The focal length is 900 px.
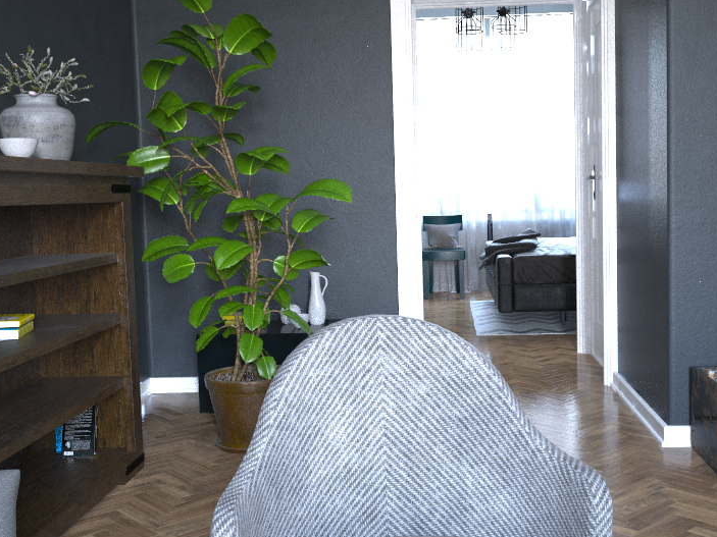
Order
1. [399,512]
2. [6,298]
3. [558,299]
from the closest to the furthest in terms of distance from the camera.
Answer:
[399,512] < [6,298] < [558,299]

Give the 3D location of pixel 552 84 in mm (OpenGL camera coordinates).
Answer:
(1953, 1860, -9036)

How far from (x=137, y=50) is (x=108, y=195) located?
1809 mm

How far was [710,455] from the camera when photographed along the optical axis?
3.28 meters

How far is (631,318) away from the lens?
14.0ft

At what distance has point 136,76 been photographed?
4.82m

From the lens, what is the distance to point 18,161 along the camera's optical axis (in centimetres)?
250

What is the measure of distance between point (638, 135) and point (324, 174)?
163cm

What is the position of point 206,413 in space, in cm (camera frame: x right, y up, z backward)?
(-74, -70, -443)

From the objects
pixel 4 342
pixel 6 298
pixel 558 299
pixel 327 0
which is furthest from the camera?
pixel 558 299

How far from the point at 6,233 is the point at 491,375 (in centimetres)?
227

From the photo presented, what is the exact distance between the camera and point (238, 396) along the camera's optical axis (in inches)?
144

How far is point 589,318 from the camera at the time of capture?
220 inches

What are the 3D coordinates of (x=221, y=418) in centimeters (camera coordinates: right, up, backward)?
(-56, -61, -372)

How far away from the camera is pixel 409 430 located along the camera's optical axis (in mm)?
1687

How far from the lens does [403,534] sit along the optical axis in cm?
169

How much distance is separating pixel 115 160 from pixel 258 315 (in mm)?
1375

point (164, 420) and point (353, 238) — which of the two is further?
point (353, 238)

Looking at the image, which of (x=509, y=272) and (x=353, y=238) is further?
(x=509, y=272)

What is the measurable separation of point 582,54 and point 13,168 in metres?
3.91

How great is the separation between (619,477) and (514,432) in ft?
5.89

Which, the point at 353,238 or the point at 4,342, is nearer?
the point at 4,342

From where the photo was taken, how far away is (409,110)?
4683mm
